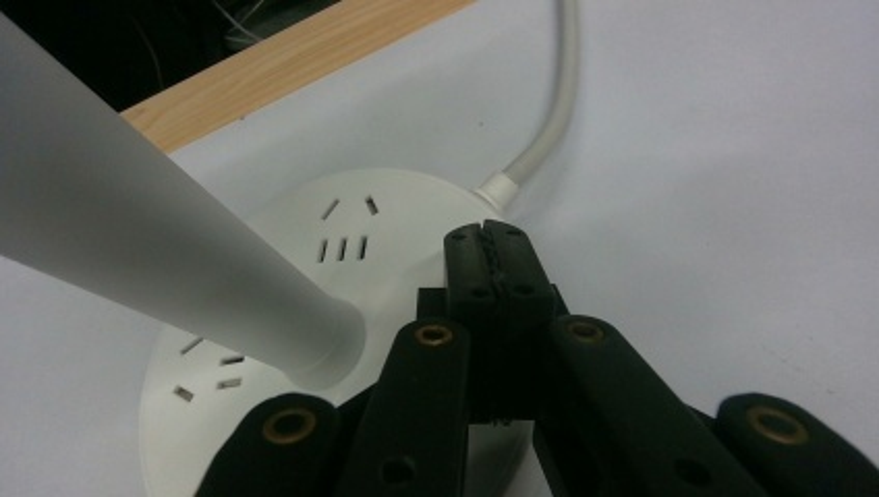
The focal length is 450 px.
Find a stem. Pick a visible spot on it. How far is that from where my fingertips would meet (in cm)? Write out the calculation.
Where the fingertips would meet: pixel (478, 278), depth ~ 11.4 cm
Stem: pixel (135, 239), depth ~ 6.1 cm
Ahead = object depth - fingertip depth = 6.1 - 11.4 = -5.3 cm
Right of the fingertips ~ -5.1 cm
Down from the fingertips ~ -0.9 cm
Straight-line distance = sqrt(ahead**2 + right**2 + down**2) = sqrt((-5.3)**2 + (-5.1)**2 + (-0.9)**2) = 7.4 cm
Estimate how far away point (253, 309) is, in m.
0.083
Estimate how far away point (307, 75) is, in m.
0.259
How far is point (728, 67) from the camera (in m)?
0.160
